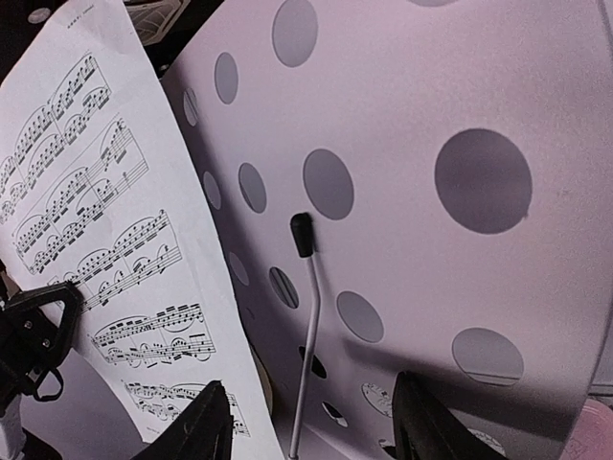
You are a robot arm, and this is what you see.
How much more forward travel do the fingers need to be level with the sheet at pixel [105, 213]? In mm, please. 88 mm
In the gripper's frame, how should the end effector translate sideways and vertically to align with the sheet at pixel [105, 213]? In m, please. 0.116 m to the left, 0.026 m up
